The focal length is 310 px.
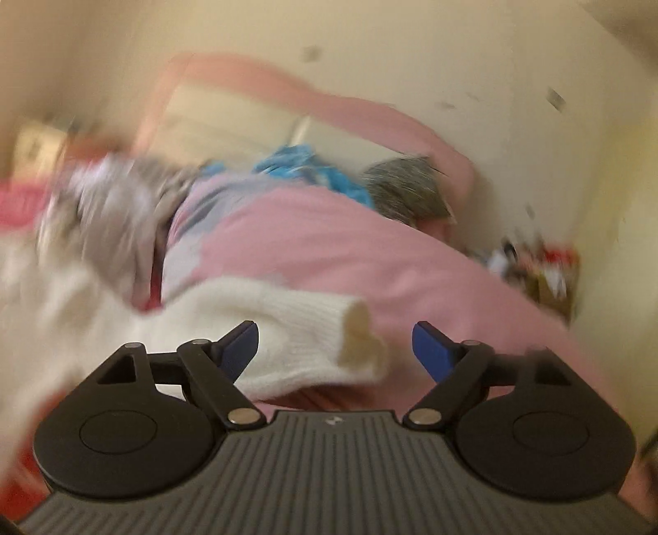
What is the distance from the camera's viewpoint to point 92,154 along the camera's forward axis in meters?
0.95

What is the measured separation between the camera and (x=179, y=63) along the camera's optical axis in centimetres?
100.1

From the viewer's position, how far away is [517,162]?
1.16 meters

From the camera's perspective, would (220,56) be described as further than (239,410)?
Yes

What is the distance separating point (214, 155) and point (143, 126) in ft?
1.40

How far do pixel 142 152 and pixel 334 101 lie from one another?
33.68 inches

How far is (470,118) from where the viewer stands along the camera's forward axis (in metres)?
1.11

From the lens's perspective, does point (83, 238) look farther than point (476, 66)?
No

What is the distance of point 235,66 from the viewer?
1023 mm

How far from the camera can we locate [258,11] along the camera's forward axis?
0.96 meters

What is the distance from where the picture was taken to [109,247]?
0.39 m

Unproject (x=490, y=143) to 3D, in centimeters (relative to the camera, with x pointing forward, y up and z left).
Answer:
(113.8, 55.0, -67.2)

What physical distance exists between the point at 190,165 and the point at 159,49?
665 mm

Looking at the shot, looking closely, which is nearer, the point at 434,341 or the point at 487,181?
the point at 434,341

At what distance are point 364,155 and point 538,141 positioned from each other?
870 millimetres

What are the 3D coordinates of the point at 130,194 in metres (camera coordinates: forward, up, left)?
(0.455, 0.137, 0.371)

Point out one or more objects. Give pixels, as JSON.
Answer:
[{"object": "cuff", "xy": [358, 342]}, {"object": "cream sleeve", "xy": [296, 333]}, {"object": "pink duvet", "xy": [370, 255]}]

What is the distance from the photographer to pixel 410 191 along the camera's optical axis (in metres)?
1.02
